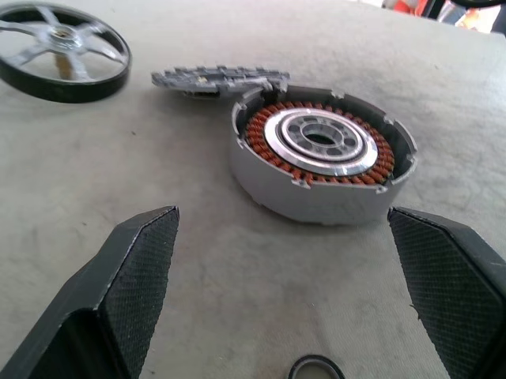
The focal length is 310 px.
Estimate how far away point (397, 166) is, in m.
0.16
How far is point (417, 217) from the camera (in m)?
0.09
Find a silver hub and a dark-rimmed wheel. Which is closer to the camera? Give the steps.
Silver hub: pixel (322, 142), depth ≈ 17.4 cm
Dark-rimmed wheel: pixel (66, 31), depth ≈ 21.0 cm
Compare the depths: 17.4 < 21.0
Answer: silver hub
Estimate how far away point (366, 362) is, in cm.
11.0
